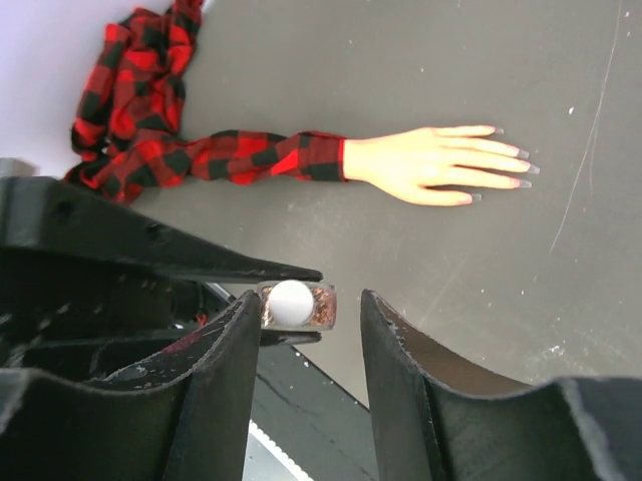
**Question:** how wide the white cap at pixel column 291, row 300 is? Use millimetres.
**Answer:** approx. 19 mm

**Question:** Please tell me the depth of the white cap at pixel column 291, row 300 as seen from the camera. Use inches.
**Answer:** approx. 6.4 in

